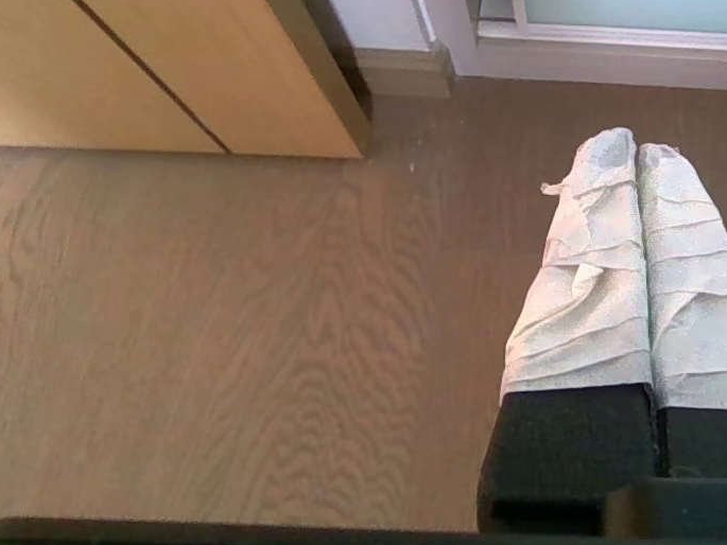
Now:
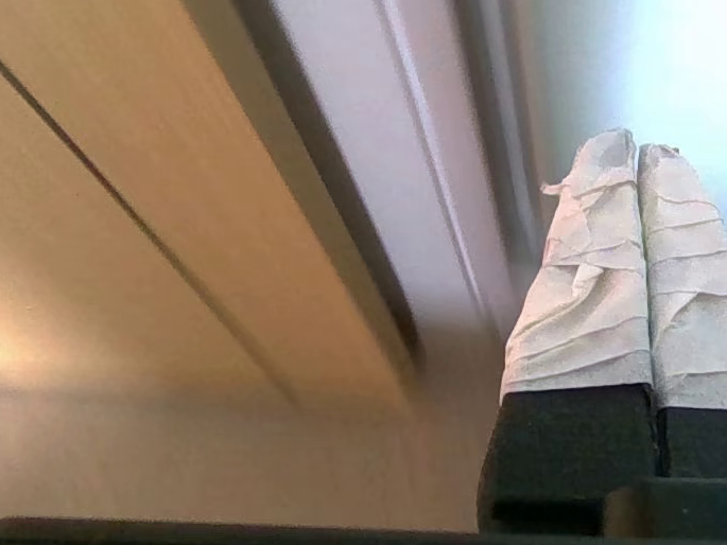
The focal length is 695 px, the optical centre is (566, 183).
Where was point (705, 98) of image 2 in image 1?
out of view
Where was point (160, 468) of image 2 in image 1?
[81, 224]
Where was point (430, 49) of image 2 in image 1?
out of view
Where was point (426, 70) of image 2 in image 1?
out of view
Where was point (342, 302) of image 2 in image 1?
out of view
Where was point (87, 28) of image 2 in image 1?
out of view
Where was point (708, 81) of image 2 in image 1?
out of view
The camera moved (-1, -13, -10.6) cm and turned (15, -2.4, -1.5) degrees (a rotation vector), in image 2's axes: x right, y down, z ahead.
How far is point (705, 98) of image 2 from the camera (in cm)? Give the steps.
In image 1: out of view, so can't triangulate
Depth by eye ≈ 61.2 cm
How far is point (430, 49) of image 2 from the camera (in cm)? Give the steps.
In image 1: out of view, so can't triangulate
Depth by eye ≈ 57.0 cm
